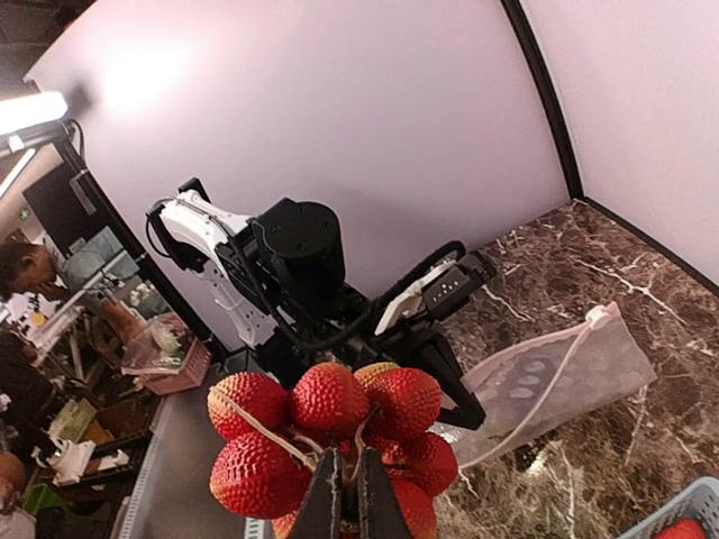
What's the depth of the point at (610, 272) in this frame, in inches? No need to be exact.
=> 22 in.
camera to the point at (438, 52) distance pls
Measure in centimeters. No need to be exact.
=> 69 cm.
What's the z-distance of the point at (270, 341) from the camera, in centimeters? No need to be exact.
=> 70 cm.
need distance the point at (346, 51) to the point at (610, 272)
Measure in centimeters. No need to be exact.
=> 65 cm.
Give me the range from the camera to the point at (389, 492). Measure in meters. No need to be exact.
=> 0.07 m.
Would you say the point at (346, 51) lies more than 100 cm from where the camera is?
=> No.
